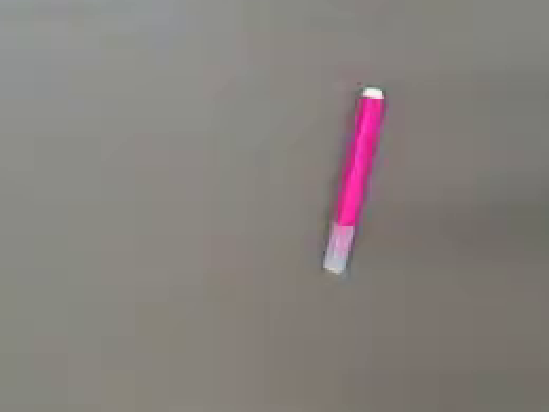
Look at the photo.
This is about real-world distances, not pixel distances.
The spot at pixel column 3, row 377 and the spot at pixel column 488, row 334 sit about 362 millimeters from each other.
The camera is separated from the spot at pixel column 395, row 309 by 595 millimeters.
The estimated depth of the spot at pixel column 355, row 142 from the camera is 560 millimeters.
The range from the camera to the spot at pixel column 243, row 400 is 616 millimeters.
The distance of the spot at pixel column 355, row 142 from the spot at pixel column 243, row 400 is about 211 millimeters.
